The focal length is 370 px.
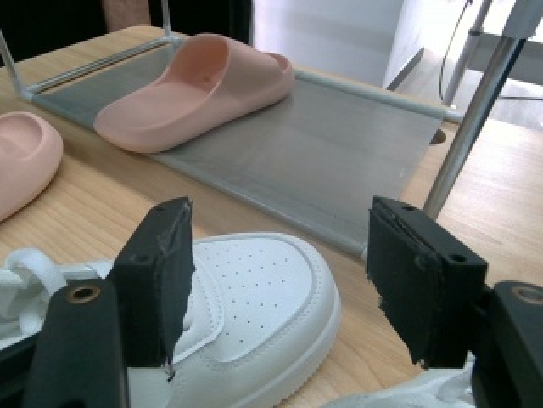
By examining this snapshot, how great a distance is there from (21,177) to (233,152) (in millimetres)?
188

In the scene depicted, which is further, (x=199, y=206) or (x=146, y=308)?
(x=199, y=206)

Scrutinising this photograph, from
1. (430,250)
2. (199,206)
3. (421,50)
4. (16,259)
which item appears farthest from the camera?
(421,50)

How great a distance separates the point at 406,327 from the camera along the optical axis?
8.6cm

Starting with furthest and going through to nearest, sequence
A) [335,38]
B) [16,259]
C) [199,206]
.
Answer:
1. [335,38]
2. [199,206]
3. [16,259]

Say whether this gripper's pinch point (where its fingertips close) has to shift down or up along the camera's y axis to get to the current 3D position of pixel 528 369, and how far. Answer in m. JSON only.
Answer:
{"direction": "down", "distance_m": 0.017}

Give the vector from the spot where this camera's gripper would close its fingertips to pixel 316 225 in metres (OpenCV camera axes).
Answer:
(0.034, 0.011, 0.184)

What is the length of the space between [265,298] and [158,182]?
7.59 inches

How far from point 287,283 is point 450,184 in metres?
0.107

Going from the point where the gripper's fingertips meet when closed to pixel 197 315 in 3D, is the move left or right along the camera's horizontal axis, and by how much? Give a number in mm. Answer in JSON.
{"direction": "left", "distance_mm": 35}

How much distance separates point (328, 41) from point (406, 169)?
155.0 centimetres

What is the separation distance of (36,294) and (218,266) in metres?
0.083

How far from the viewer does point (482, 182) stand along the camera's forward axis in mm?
357

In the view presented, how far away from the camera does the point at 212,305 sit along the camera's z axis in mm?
169

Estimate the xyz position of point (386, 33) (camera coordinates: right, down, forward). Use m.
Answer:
(0.485, -0.727, 1.596)

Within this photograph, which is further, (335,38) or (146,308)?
(335,38)

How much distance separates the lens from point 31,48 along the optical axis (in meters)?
1.194

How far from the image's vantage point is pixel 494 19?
1.477 m

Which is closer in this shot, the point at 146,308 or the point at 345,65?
the point at 146,308

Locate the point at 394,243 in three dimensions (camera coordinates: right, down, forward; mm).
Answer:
(29, 9, 88)

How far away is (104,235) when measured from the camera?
28.2 centimetres

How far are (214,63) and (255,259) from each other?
296 millimetres

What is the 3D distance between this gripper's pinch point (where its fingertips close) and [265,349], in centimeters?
8.4

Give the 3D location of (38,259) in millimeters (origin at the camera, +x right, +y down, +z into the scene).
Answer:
(-92, 22, 139)

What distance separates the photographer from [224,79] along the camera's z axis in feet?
1.217

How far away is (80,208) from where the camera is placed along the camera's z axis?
0.996 ft

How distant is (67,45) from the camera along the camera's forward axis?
129.4 cm
